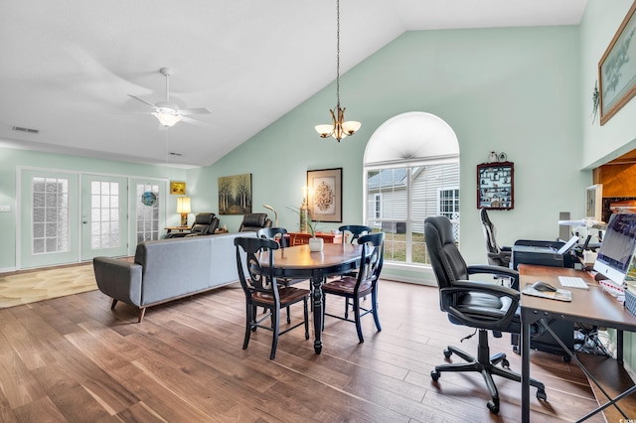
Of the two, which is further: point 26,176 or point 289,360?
point 26,176

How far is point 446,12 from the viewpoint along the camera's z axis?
3.86m

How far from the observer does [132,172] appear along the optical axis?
7.20m

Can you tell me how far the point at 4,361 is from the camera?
7.53 ft

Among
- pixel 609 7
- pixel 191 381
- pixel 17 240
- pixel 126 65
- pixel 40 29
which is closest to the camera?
pixel 191 381

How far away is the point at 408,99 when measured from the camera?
462 centimetres

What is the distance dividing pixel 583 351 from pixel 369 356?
177 cm

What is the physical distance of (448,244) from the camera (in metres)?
2.21

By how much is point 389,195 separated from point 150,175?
6.24m

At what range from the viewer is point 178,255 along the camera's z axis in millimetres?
3412

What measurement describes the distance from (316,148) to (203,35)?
2646 mm

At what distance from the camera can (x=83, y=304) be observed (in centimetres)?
367

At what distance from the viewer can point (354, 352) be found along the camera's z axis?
2.45 metres

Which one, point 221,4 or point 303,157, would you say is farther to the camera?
point 303,157

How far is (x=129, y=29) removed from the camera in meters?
3.38

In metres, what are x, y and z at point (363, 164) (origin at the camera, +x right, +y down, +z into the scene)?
(0.81, -0.84, 5.11)

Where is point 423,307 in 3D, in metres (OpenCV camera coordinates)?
(1.29, 1.17, 3.50)

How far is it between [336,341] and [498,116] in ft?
11.9

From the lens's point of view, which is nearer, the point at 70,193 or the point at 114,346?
the point at 114,346

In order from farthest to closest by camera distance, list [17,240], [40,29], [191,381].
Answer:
[17,240], [40,29], [191,381]

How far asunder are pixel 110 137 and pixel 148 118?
935 mm

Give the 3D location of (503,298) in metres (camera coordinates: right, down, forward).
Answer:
(1.39, 0.65, 2.15)

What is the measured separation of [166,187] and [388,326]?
23.9 feet
